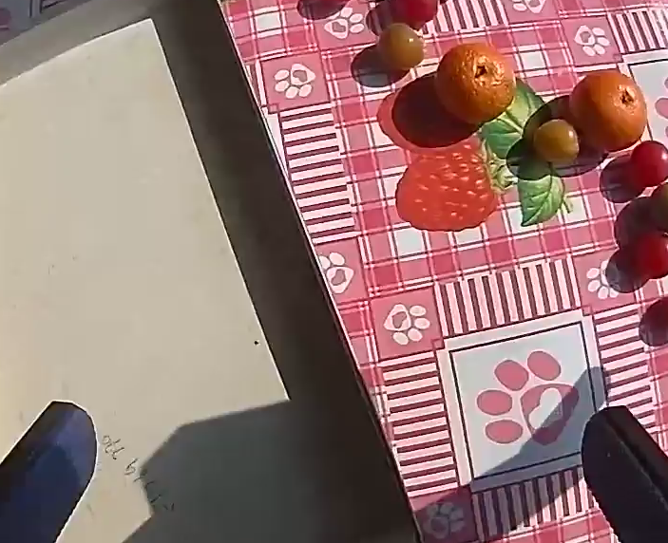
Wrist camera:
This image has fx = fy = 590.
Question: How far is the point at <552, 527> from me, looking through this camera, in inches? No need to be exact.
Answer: 10 in.

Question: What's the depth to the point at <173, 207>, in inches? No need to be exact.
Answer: 11 in.

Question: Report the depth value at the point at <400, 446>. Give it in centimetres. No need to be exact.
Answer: 26 cm.

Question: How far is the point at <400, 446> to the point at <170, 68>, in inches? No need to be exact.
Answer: 8 in.

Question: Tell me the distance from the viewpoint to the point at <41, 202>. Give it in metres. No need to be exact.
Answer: 0.27 m.

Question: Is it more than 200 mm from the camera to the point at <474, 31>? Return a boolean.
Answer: True

